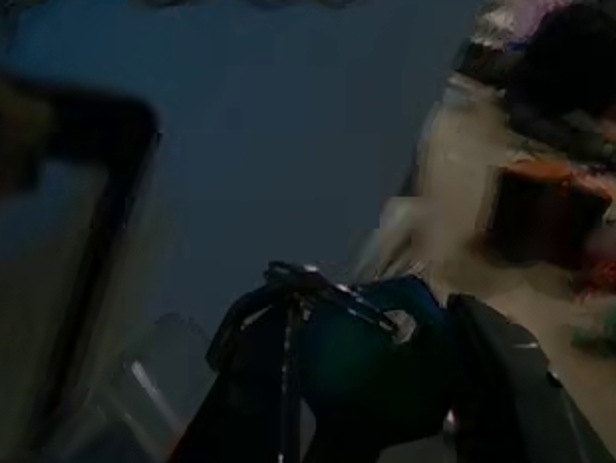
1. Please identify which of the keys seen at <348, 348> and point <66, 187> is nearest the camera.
The keys seen at <348, 348>, by the look of it.
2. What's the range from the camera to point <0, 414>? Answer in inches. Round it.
Around 8 inches.
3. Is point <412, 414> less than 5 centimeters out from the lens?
no
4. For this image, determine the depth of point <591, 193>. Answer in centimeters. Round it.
Maybe 87 centimeters.
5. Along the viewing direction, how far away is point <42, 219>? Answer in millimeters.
Depth: 178 millimeters.
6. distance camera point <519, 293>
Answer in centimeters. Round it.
It's 78 centimeters away.
